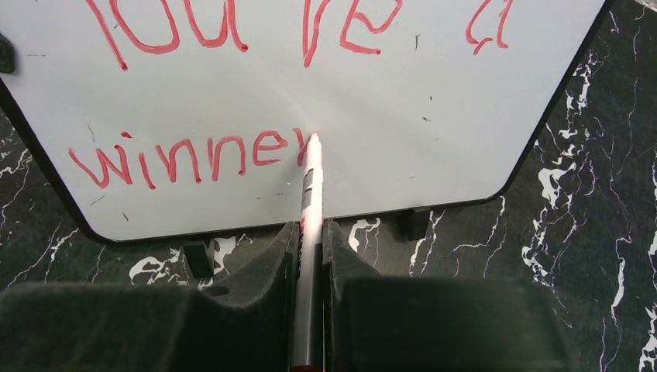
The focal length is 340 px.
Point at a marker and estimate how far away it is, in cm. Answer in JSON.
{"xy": [311, 342], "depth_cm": 9.4}
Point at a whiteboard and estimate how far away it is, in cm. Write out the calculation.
Location: (421, 80)
Endpoints: (12, 120), (540, 120)
Span in pixels = 540 - 12 = 528 px
Real span ≈ 27.8 cm
Distance = focal length · real span / span in pixels = 340 · 27.8 / 528 = 17.9 cm
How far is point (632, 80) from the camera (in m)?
0.375
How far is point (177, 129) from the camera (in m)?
0.169
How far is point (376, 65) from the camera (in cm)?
16.4
